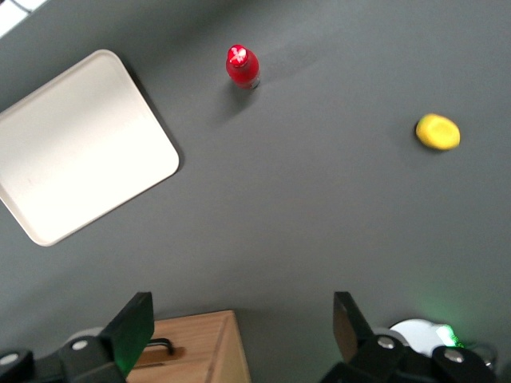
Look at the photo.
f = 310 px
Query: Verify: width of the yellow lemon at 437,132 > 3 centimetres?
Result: yes
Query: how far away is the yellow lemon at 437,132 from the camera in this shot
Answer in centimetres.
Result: 57.1 centimetres
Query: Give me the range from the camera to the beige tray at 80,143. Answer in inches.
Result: 24.8 inches
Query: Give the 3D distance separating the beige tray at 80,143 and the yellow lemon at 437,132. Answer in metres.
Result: 0.705 metres
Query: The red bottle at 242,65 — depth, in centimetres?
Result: 42.6 centimetres
